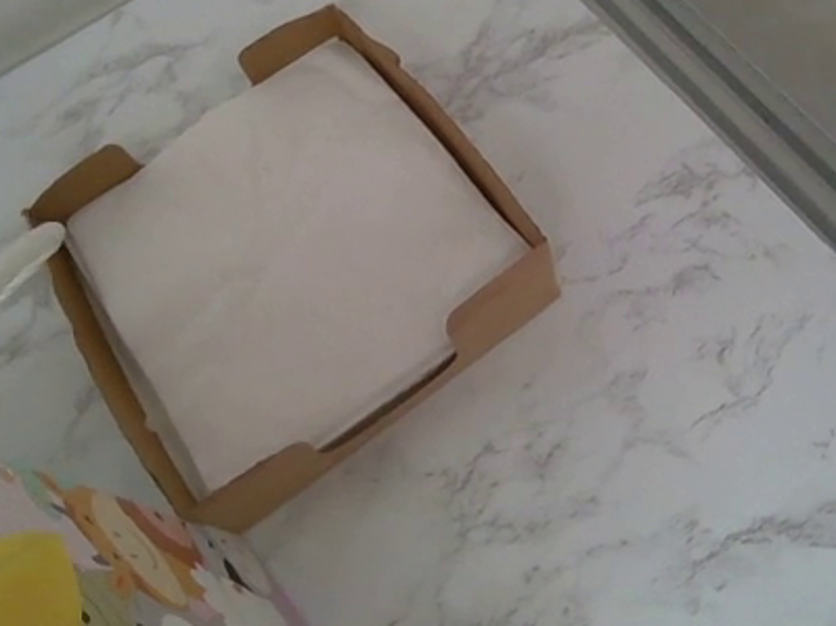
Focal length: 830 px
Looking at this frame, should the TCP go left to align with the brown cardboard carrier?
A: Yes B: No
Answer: B
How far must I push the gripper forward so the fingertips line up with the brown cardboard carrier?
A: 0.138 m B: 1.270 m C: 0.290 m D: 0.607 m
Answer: C
